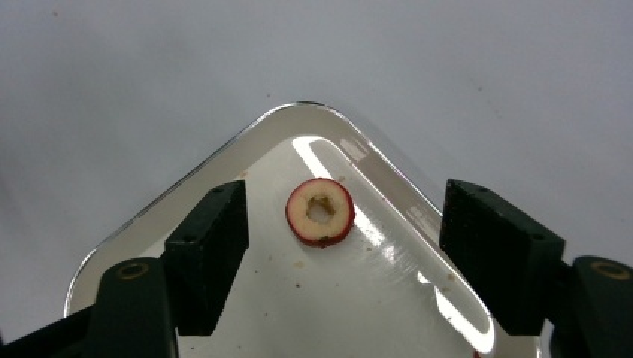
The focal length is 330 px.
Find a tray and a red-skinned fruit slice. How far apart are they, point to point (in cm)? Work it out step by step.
Tray: pixel (366, 297), depth ≈ 14.0 cm
Red-skinned fruit slice: pixel (320, 205), depth ≈ 14.1 cm
Difference across the image ≈ 4.5 cm
Depth difference = 14.1 − 14.0 = 0.1 cm
Distance = √(difference across the image² + depth difference²) = √(4.5² + 0.1²) = 4.5 cm
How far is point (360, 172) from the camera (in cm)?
15.6
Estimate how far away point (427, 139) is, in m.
0.160
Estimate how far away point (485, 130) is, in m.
0.159
